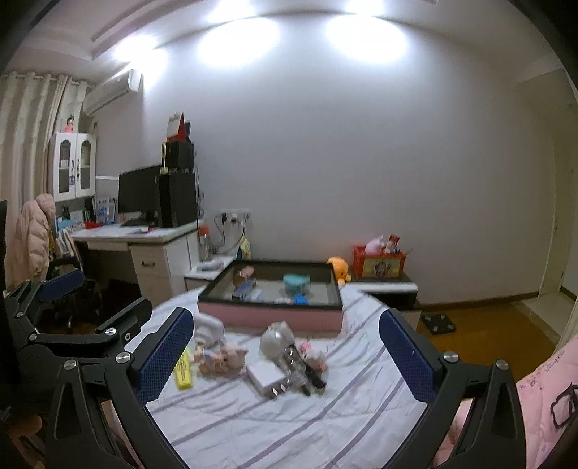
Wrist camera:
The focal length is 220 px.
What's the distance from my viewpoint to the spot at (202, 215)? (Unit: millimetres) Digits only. 1625
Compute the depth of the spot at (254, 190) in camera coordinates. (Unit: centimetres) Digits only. 152.1
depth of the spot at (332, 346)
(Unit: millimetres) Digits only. 349
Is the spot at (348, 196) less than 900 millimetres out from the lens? no
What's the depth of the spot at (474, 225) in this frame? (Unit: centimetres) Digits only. 134.2
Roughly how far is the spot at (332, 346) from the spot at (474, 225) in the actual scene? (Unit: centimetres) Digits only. 183.5
